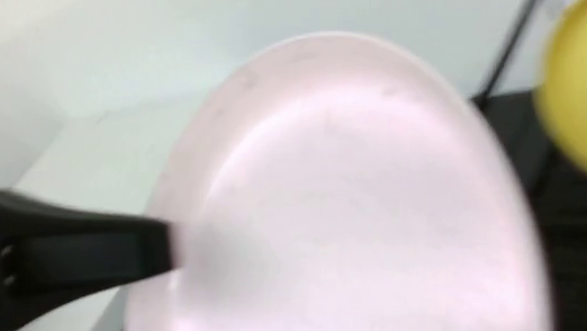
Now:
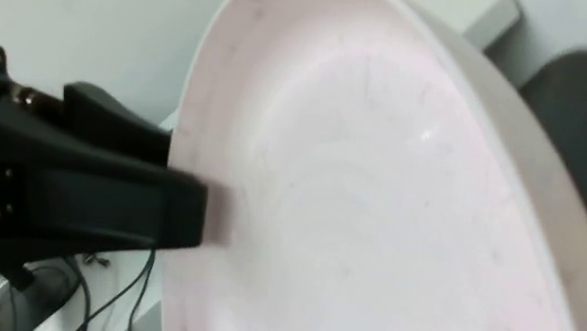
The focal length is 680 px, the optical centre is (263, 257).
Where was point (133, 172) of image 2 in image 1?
[105, 221]
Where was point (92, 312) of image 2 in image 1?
out of view
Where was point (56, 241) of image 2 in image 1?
[51, 296]
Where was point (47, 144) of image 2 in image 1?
[29, 216]
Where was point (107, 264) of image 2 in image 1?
out of view
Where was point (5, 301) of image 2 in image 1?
out of view
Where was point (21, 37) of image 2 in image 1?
out of view
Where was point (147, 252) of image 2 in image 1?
out of view
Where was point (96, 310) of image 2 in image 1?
out of view
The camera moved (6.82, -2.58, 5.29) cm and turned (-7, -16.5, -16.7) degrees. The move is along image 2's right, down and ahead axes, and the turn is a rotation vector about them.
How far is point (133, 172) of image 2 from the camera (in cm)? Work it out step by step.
In image 1: (105, 221)
Lens distortion: small
With the camera's turn undone = (105, 221) rotated by (7, 16.5, 16.7) degrees = (329, 123)
Shift in x = 329 - 133 = 196 px
Pixels from centre = 329 - 263 = 66 px
Depth = (focal length * move right - pixels from centre * move ahead) / shift = (680 * 6.82 - 66 * 5.29) / 196 = (4637.6 - 349.14) / 196 = 4288.46 / 196 = 21.9 cm
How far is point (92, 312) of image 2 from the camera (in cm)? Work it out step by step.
In image 1: out of view, so can't triangulate
Estimated depth ~ 84.7 cm
